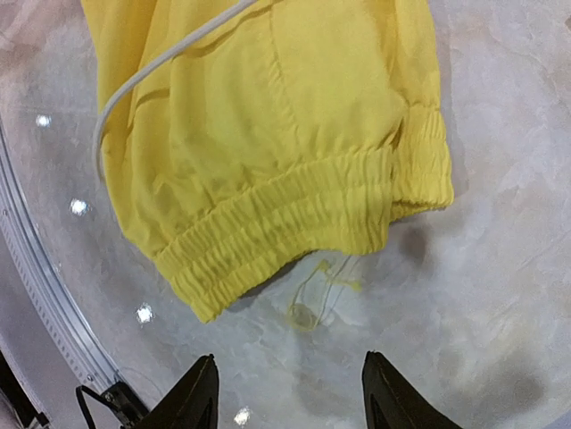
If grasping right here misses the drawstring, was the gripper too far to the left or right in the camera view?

right

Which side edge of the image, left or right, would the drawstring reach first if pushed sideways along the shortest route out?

left

